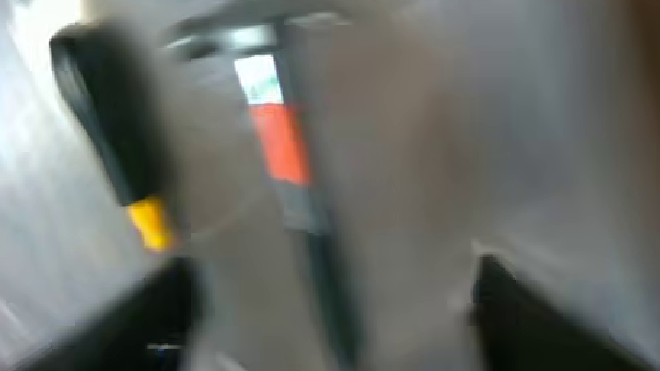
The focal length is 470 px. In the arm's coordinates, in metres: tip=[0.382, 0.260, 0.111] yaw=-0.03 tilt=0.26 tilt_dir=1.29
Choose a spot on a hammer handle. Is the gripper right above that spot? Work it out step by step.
Hammer handle: at (295, 189)
Going straight down, the gripper lands at: (309, 150)
Error right in the picture ≈ -0.006 m
Error up in the picture ≈ -0.018 m
Picture right, in the arm's axes = (cos(yaw), sin(yaw)) = (cos(-0.03), sin(-0.03)) = (1.000, -0.030)
Picture up, in the arm's axes = (-sin(yaw), cos(yaw)) = (0.030, 1.000)
Move = error right · picture right + error up · picture up = -0.006 · (1.000, -0.030) + (-0.018) · (0.030, 1.000) = (-0.007, -0.018) m
Goal = tip + move = (0.382, 0.260) + (-0.007, -0.018) = (0.375, 0.242) m
Distance to move = √((-0.007)² + (-0.018)²) = 0.019 m
Lined up (within 0.02 m)? 0.019 < 0.02, so yes
